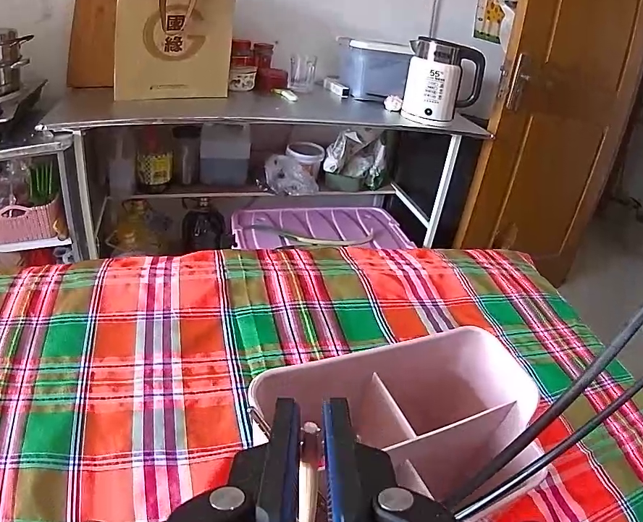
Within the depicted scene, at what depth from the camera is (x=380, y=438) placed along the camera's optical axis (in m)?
0.229

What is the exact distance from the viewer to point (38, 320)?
1.268 feet

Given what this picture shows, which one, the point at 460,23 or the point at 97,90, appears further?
the point at 460,23

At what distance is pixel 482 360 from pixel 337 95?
47.63 inches

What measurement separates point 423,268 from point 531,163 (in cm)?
105.3

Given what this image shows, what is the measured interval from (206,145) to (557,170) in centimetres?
123.3

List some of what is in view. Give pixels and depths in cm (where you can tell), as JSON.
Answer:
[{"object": "paper bag", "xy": [173, 43], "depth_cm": 101.5}, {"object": "table stand steel shelves", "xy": [250, 114], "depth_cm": 103.2}, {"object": "wooden door", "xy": [568, 27], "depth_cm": 110.7}, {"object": "utensil holder", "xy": [473, 367], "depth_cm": 25.4}, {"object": "kettle", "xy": [442, 77], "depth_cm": 108.4}, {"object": "pale wooden chopstick", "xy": [305, 483]}]

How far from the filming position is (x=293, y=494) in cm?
7.9

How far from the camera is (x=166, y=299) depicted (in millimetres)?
443

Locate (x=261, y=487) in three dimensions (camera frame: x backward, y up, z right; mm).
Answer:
(-80, -45, -12)

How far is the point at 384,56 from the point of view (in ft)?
4.054

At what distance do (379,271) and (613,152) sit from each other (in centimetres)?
163.8

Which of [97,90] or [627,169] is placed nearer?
[97,90]

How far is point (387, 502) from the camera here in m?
0.074

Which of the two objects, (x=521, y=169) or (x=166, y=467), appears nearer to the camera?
(x=166, y=467)

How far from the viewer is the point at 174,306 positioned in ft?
1.430

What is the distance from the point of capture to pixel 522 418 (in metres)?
0.227

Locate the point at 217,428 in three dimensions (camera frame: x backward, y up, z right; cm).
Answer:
(-32.3, -13.0, -8.1)
